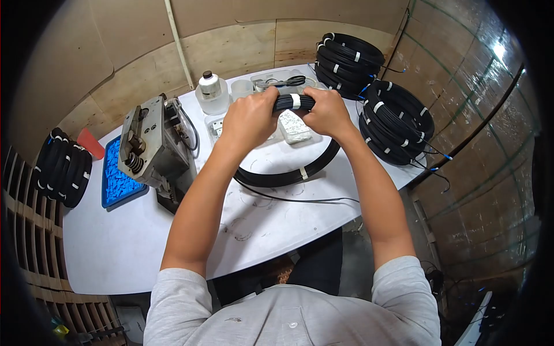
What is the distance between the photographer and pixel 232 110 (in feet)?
0.944

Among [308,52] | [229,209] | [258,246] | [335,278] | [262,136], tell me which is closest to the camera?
[262,136]

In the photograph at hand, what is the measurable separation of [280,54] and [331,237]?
94.4cm

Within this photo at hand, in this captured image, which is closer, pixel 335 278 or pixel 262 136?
pixel 262 136

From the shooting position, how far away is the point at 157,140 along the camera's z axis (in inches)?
12.08

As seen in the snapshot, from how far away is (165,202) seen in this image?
46.0cm

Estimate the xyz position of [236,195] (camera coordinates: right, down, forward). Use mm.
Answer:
(-111, 60, 497)

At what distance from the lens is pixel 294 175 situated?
52.4 centimetres

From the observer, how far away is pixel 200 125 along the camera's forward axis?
2.017 feet

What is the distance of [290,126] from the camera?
58.7cm

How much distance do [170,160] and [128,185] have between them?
0.762ft

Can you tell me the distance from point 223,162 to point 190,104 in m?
0.527

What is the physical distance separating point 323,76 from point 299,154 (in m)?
0.397

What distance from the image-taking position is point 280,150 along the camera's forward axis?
22.48 inches

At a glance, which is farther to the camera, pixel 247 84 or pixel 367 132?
pixel 247 84

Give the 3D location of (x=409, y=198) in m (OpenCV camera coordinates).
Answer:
(1.169, 0.203, 1.212)

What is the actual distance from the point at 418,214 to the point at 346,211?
1.293 m

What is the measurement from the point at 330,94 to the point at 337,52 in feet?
1.303

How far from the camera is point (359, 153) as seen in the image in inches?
11.82

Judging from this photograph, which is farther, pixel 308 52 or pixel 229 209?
pixel 308 52

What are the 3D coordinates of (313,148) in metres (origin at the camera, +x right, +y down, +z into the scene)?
(0.128, -0.087, 0.577)

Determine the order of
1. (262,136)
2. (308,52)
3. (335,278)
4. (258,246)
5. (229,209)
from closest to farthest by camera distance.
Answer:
1. (262,136)
2. (258,246)
3. (229,209)
4. (335,278)
5. (308,52)

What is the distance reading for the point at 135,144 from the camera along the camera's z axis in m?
0.273
